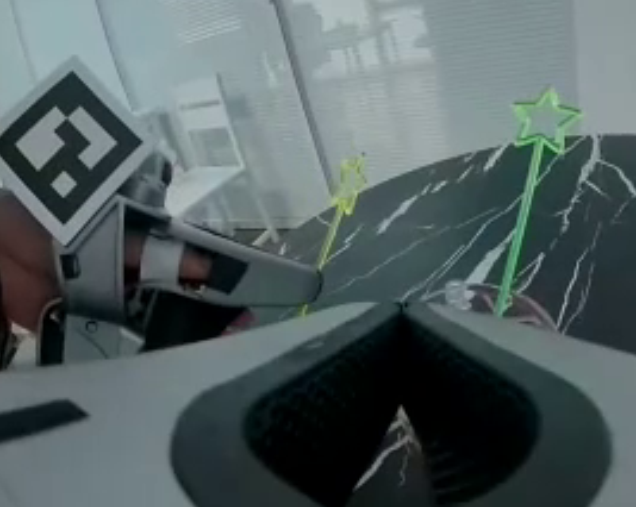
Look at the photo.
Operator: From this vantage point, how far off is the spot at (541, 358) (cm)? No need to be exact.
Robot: About 7 cm
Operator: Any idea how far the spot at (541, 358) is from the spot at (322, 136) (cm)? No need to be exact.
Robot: About 154 cm
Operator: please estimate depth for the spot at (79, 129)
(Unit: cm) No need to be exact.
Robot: About 15 cm
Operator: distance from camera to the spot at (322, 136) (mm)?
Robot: About 1520 mm
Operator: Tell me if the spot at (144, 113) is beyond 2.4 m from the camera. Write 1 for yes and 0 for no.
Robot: 0
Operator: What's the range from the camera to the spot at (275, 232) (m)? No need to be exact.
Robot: About 1.91 m
